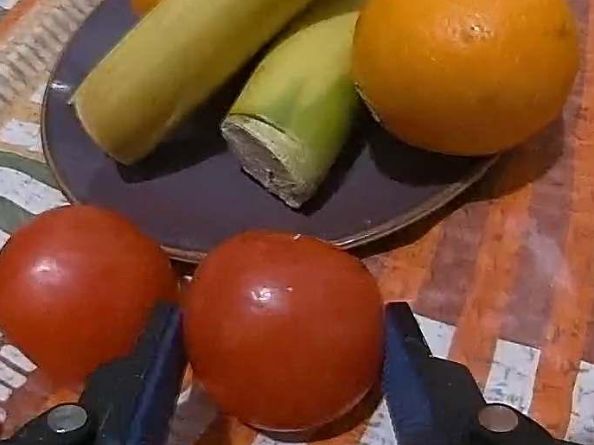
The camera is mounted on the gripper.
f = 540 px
the red tomato located at (280, 315) width - 4 centimeters
the plate located at (188, 194) distance from lens - 18 centimeters
the red tomato located at (280, 315) depth - 10 centimeters
